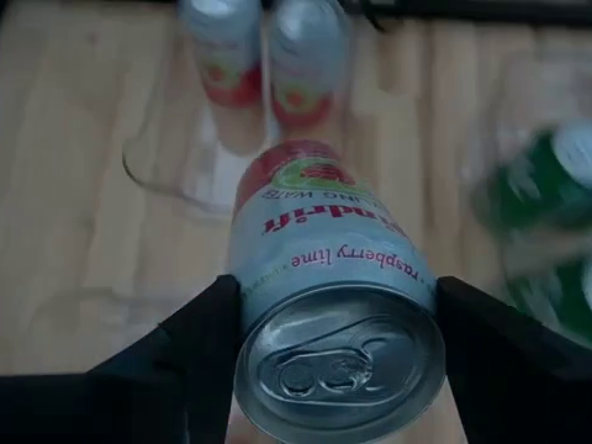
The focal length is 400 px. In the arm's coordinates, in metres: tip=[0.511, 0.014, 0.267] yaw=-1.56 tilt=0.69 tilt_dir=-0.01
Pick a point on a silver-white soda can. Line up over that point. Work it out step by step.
Silver-white soda can: pixel (326, 258)
Going straight down, the gripper lands at: (335, 292)
Error right in the picture ≈ -0.003 m
Error up in the picture ≈ 0.005 m
Picture right, in the arm's axes = (cos(yaw), sin(yaw)) = (cos(-1.56), sin(-1.56)) = (0.011, -1.000)
Picture up, in the arm's axes = (-sin(yaw), cos(yaw)) = (1.000, 0.011)
Move = error right × picture right + error up × picture up = -0.003 × (0.011, -1.000) + 0.005 × (1.000, 0.011) = (0.005, 0.003) m
Target = tip + move = (0.511, 0.014) + (0.005, 0.003) = (0.516, 0.017) m
Length of the move = √(0.005² + 0.003²) = 0.006 m
Lined up to begin with (within 0.02 m)? 0.006 < 0.02, so yes
